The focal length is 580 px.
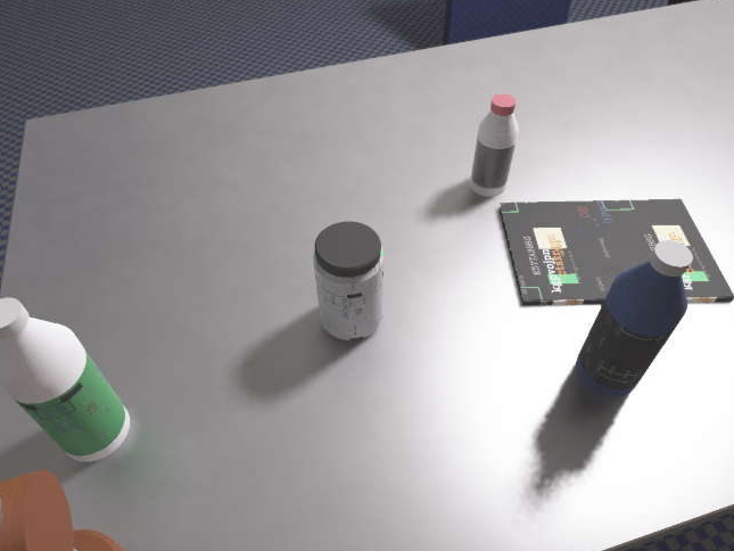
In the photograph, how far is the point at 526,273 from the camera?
2.344 ft

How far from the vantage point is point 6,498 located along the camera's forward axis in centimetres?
36.1

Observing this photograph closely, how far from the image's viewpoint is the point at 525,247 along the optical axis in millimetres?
742

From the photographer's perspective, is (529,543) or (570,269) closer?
(529,543)

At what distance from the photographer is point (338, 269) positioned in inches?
22.45

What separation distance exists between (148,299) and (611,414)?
541mm

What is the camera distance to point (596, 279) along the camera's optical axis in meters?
0.708

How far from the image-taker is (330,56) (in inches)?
89.52

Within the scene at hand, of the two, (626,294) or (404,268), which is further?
(404,268)

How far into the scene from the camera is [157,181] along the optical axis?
0.847m

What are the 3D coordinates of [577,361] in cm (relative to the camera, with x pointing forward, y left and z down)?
(63.8, -22.9, 9.3)

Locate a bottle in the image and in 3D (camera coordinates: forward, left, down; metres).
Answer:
(495, 147), at (0.751, -0.167, -0.167)

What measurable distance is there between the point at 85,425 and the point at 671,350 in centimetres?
61.2

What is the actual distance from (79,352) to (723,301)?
0.698 m

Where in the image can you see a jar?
(349, 279)

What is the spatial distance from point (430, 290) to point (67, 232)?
49.8cm

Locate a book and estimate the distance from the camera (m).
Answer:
(600,248), 0.739 m

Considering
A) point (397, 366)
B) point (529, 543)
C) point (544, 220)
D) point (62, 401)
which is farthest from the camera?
point (544, 220)

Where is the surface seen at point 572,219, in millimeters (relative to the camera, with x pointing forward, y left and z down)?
(774, -274, -75)

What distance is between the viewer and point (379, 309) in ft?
2.121
